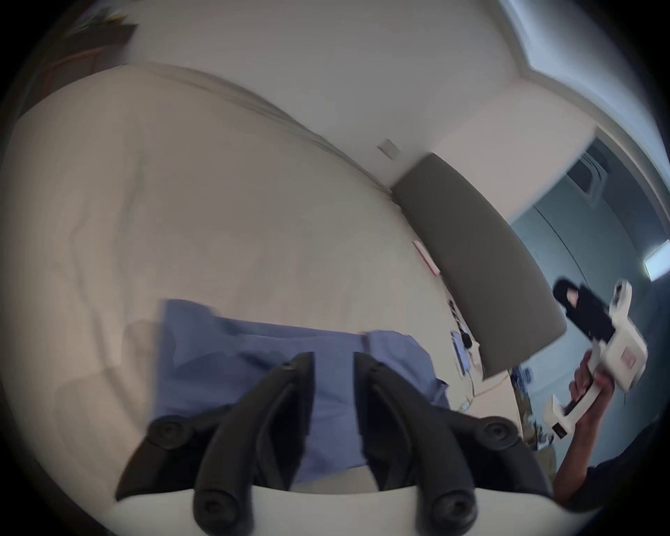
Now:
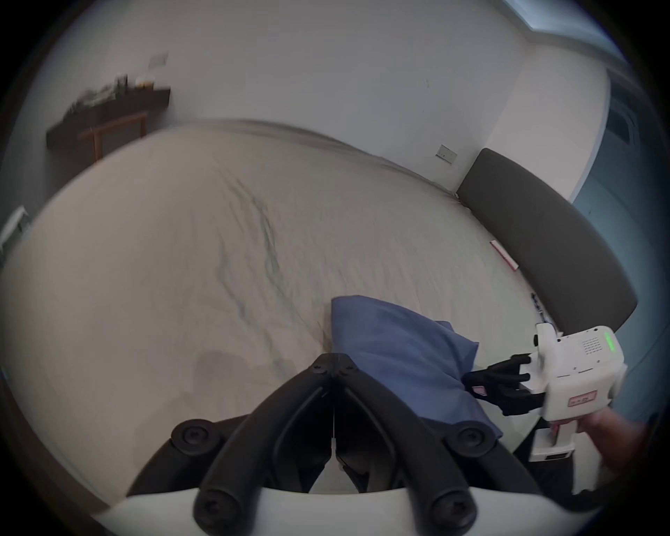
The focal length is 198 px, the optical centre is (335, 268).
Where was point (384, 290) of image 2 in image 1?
[252, 275]
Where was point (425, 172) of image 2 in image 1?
[363, 162]
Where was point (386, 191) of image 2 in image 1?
[307, 167]
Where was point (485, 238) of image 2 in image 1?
[409, 237]
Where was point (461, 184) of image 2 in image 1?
[397, 180]
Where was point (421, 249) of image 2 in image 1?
[323, 234]
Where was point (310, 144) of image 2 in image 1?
[244, 106]
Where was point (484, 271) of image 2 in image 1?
[398, 270]
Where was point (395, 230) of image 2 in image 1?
[297, 207]
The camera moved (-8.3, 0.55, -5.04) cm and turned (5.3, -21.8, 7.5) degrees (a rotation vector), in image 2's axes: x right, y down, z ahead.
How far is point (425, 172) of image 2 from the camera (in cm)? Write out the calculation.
Same point in image 1: (363, 162)
Lens distortion: too large to triangulate
Estimated depth ≈ 130.0 cm
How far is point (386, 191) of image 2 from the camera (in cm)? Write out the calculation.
Same point in image 1: (307, 167)
Lens distortion: too large to triangulate
Estimated depth ≈ 66.9 cm
